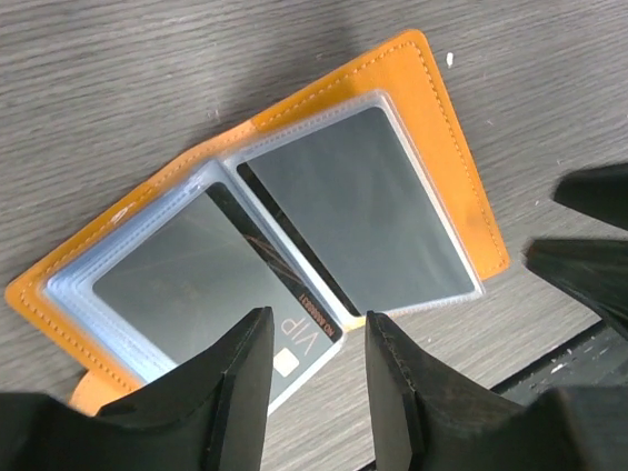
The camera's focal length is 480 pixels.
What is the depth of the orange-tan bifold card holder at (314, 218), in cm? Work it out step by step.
Physical size ≈ 15.1 cm
Edge pixels: (80, 362), (468, 149)
Size in the image = √((468 − 80)² + (362 − 149)²) = 443 px
Distance from the camera = focal length × physical size / size in the image = 480 × 15.1 / 443 = 16.4 cm
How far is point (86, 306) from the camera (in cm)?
15.2
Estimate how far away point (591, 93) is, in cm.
24.7
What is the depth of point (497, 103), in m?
0.22
